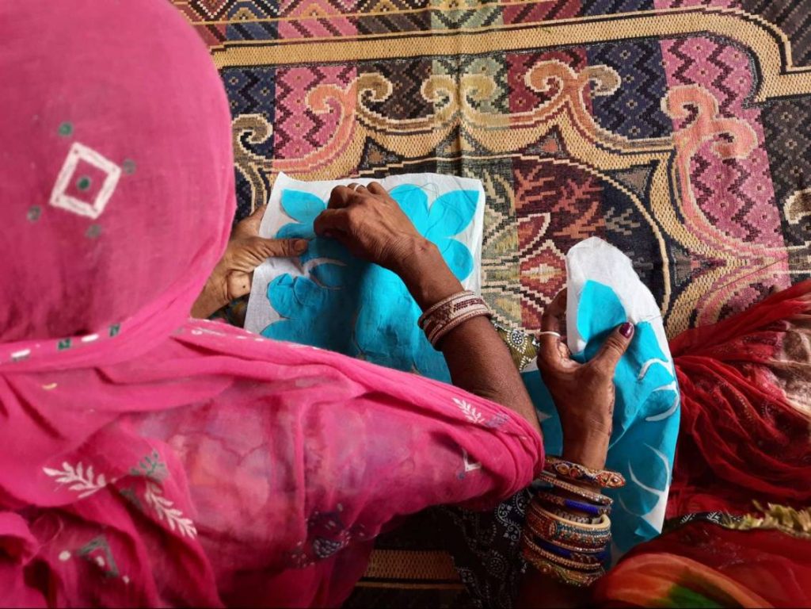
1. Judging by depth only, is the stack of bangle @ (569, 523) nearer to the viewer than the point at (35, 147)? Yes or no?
no
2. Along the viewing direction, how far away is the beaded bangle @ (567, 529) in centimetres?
about 63.6 cm
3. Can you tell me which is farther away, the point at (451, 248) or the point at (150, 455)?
the point at (451, 248)
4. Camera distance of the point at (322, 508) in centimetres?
about 54.3 cm
